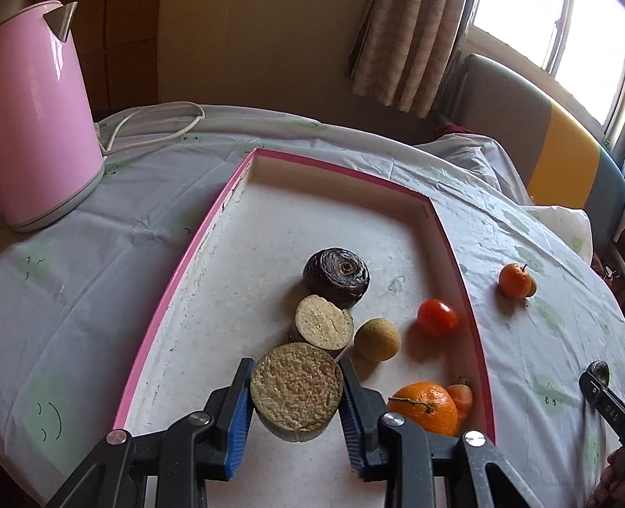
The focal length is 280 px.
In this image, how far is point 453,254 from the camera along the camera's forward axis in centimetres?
20.8

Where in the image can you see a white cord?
(169, 137)

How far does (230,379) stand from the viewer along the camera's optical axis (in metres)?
0.129

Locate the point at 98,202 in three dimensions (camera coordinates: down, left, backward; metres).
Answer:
(-0.060, 0.211, -0.216)

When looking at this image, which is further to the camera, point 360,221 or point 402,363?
point 360,221

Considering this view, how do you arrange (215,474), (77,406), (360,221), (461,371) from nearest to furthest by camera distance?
(215,474) → (77,406) → (461,371) → (360,221)

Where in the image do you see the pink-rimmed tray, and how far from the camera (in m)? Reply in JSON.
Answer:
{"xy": [192, 251], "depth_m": 0.154}

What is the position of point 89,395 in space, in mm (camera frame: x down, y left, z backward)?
(74, 123, -102)

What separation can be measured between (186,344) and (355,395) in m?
0.098

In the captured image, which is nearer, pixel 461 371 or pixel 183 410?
pixel 183 410

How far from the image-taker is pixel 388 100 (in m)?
0.886

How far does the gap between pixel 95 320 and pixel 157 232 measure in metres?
0.087

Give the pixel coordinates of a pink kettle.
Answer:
(36, 110)

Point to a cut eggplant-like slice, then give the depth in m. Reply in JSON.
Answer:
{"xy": [296, 390], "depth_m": 0.092}

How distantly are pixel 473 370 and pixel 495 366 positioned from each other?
2.24 inches

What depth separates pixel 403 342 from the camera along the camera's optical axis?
0.171 meters

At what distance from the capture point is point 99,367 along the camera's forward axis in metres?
0.115

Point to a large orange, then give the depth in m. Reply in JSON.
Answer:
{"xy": [426, 405], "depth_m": 0.107}

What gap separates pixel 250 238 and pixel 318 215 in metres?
0.069

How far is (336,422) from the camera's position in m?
0.125

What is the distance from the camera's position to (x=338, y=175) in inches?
10.52

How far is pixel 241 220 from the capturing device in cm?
21.7

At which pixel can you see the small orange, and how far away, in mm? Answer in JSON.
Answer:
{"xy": [515, 280], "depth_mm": 227}
